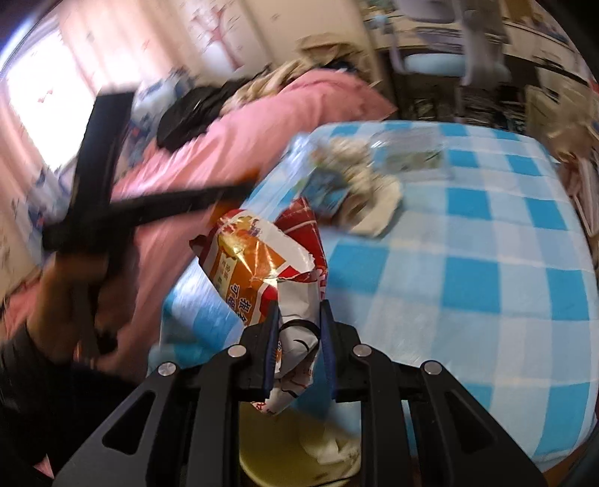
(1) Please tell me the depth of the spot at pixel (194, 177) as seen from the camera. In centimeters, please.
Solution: ~41.9 centimeters
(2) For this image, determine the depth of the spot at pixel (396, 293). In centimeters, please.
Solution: ~17.6 centimeters
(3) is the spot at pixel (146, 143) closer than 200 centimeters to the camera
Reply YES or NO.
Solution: YES
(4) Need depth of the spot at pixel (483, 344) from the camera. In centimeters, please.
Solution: ~11.7 centimeters
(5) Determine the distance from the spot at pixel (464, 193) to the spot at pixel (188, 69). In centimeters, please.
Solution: ~187.2 centimeters
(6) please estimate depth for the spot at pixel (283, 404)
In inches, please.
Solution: ~4.2 inches
